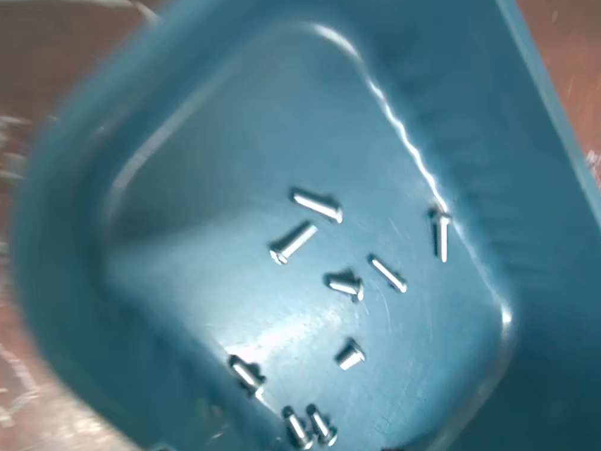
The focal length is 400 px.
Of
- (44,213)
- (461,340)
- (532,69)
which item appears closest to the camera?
(44,213)

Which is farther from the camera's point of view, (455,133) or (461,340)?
(461,340)

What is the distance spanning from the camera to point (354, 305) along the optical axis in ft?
0.651

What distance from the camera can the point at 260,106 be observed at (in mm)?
168

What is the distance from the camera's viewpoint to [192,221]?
16.2cm

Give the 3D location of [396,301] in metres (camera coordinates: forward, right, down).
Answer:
(0.208, 0.049, 0.037)

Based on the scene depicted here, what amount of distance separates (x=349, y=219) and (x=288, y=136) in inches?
1.83

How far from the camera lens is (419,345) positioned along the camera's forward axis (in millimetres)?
218

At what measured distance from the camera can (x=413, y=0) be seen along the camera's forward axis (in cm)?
15.6

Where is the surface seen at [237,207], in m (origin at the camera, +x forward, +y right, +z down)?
(0.169, -0.027, -0.007)

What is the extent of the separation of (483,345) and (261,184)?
161mm

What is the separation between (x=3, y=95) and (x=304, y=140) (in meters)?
0.113

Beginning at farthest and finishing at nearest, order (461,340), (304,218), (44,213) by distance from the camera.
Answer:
(461,340) > (304,218) > (44,213)

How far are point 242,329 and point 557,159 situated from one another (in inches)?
5.63

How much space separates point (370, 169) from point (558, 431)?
0.519ft

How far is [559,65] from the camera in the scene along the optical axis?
0.236 meters

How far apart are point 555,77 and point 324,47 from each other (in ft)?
0.481

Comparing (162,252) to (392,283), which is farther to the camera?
(392,283)

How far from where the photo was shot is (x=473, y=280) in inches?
8.94

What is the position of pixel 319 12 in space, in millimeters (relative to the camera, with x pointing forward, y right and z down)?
(169, 7, -82)

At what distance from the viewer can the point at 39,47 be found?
0.138 m

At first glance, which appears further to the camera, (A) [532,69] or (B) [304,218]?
(B) [304,218]

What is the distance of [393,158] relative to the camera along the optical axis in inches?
7.73
